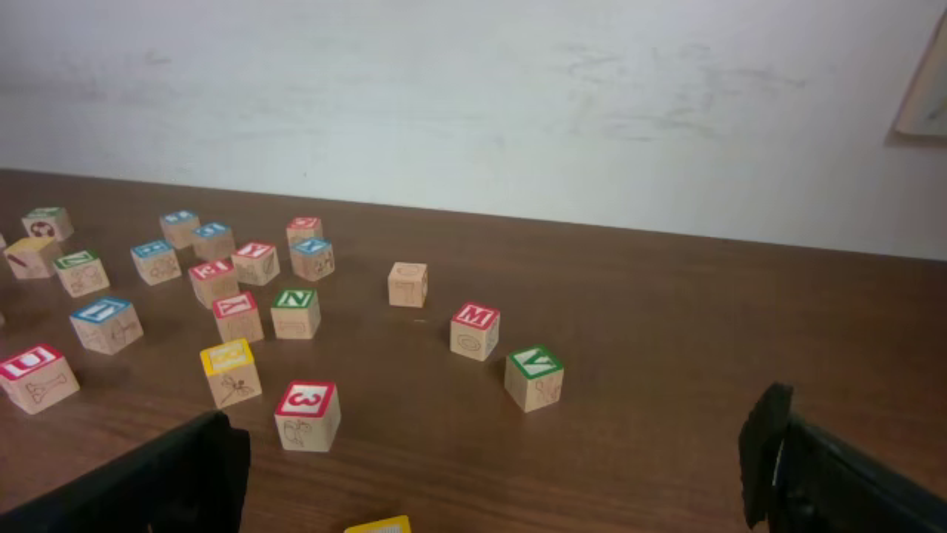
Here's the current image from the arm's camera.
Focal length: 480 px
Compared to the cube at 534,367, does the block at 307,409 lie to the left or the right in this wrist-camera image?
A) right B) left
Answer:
B
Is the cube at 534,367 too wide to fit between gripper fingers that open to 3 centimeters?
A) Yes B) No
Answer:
A
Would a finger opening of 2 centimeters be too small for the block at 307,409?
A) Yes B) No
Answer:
A
